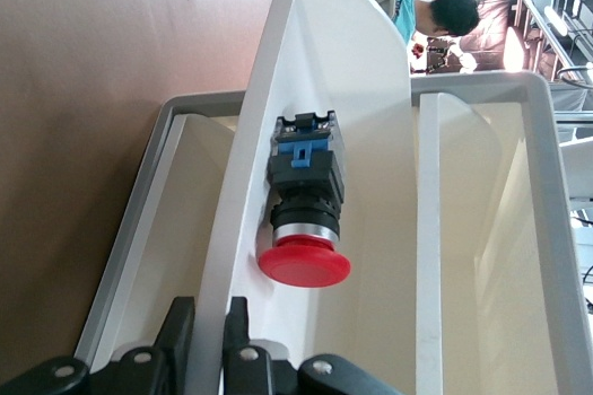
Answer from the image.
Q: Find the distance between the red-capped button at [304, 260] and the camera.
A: 0.173 meters.
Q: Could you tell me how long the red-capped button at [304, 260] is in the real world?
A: 0.036 meters.
